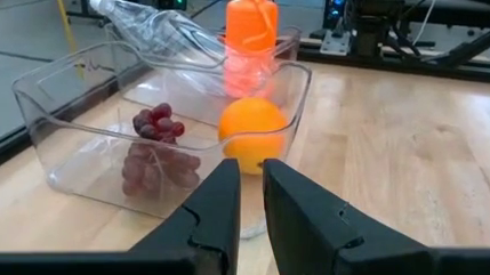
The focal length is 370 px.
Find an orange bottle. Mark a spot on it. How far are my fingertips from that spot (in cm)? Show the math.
Where the fingertips would meet: pixel (249, 170), depth ≈ 11.0 cm
Orange bottle: pixel (251, 13), depth ≈ 49.7 cm
Ahead = object depth - fingertip depth = 49.7 - 11.0 = 38.7 cm
Right of the fingertips ≈ 3.9 cm
Down from the fingertips ≈ -14.4 cm
Total distance = √(ahead² + right² + down²) = √(38.7² + 3.9² + (-14.4)²) = 41.5 cm
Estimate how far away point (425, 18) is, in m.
1.02
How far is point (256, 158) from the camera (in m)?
0.34
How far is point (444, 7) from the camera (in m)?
1.00
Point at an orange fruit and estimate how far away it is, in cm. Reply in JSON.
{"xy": [251, 115], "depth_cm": 35.7}
